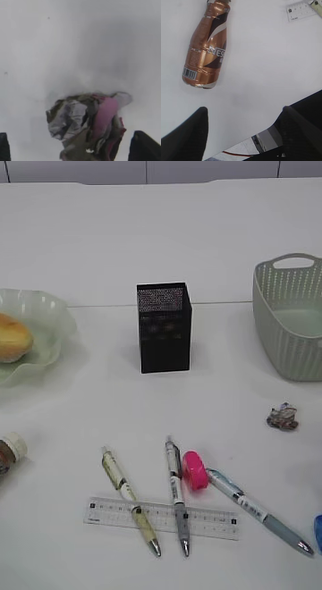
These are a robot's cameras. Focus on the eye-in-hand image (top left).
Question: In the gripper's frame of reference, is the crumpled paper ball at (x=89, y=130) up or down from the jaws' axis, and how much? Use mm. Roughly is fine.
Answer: 7 up

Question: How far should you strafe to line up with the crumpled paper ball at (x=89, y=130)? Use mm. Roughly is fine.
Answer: 10 to the right

